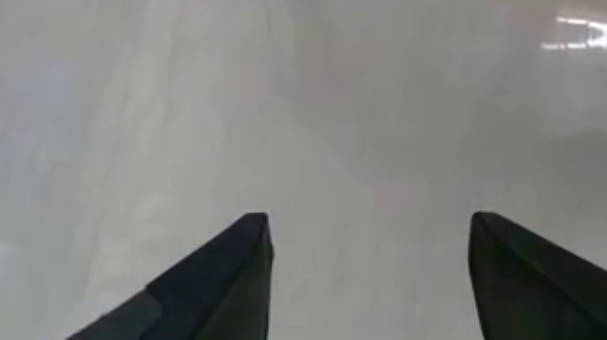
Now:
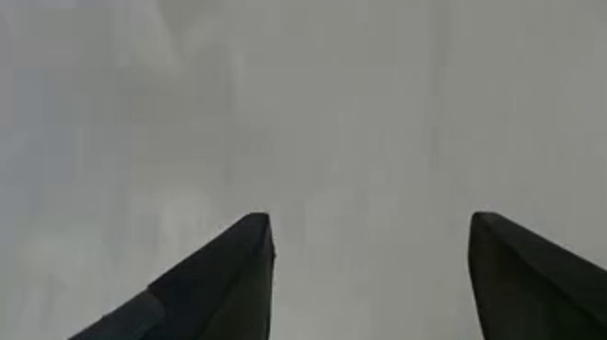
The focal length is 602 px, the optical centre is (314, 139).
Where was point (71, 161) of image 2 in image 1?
[286, 153]
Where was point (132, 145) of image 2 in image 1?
[351, 158]
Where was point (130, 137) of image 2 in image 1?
[349, 150]
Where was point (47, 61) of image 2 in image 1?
[267, 53]
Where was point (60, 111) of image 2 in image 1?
[278, 102]
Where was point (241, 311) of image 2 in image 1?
on the gripper
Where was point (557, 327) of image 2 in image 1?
on the gripper
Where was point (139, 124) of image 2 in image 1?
[360, 141]
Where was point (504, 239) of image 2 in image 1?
on the gripper
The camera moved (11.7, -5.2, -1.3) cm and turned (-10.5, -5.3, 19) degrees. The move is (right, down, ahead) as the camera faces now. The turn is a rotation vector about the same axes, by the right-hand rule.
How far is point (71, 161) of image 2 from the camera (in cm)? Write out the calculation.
In image 1: (286, 153)
Lens distortion: small
Without the rotation = (286, 153) rotated by (10.5, 5.3, -19) degrees = (329, 43)
Shift in x = 329 - 71 = 258 px
Pixels from centre = 329 - 314 = 15 px
Depth = (focal length · move right - pixels from centre · move ahead) / shift = (602 · 11.7 - 15 · (-1.3)) / 258 = (7043.4 - (-19.5)) / 258 = 7062.9 / 258 = 27.4 cm
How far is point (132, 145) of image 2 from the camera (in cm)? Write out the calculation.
In image 1: (351, 158)
Lens distortion: small
Without the rotation = (351, 158) rotated by (10.5, 5.3, -19) degrees = (393, 26)
Shift in x = 393 - 132 = 261 px
Pixels from centre = 393 - 314 = 79 px
Depth = (focal length · move right - pixels from centre · move ahead) / shift = (602 · 11.7 - 79 · (-1.3)) / 261 = (7043.4 - (-102.7)) / 261 = 7146.1 / 261 = 27.4 cm
